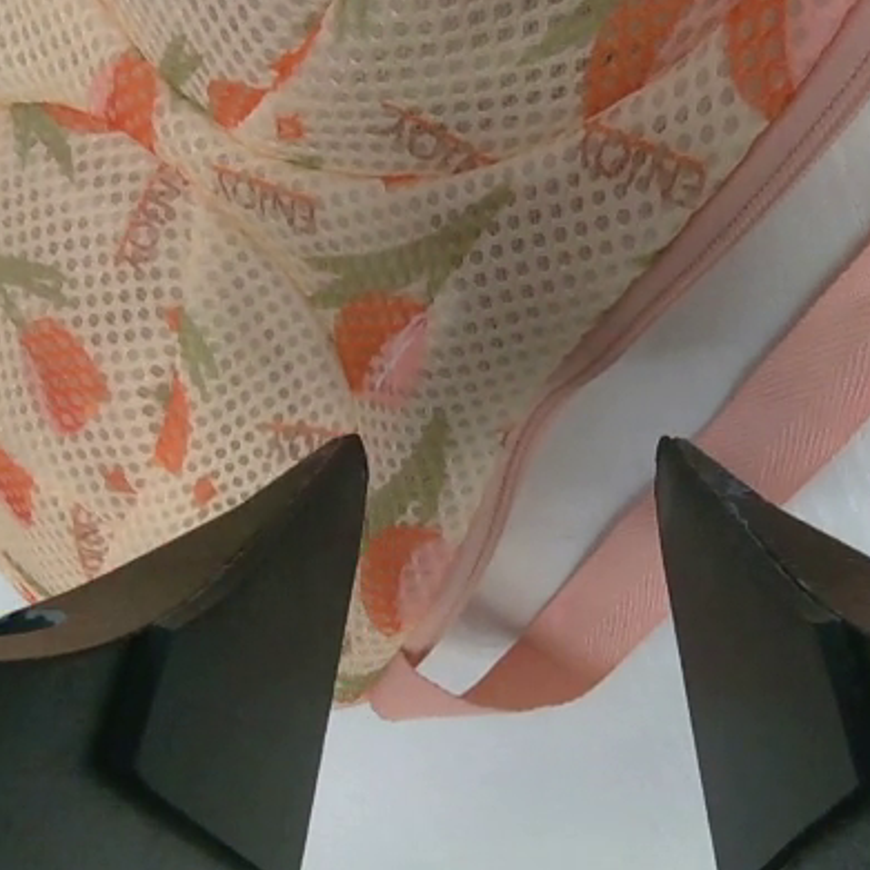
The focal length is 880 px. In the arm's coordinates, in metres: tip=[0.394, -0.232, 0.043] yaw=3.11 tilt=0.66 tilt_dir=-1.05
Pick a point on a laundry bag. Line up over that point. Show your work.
Laundry bag: pixel (357, 143)
Going straight down, the gripper lands at: (512, 452)
Gap right in the image ~ -0.021 m
Gap up in the image ~ 0.052 m
Image right, in the arm's axes = (cos(yaw), sin(yaw)) = (cos(3.11), sin(3.11)) = (-1.000, 0.032)
Image up, in the arm's axes = (-sin(yaw), cos(yaw)) = (-0.032, -1.000)
Move = gap right * image right + gap up * image up = -0.021 * (-1.000, 0.032) + 0.052 * (-0.032, -1.000) = (0.019, -0.053) m
Goal = tip + move = (0.394, -0.232) + (0.019, -0.053) = (0.413, -0.285) m
Distance to move = sqrt(0.019**2 + (-0.053)**2) = 0.056 m
Lined up to begin with (within 0.02 m)? 0.056 >= 0.02, so no
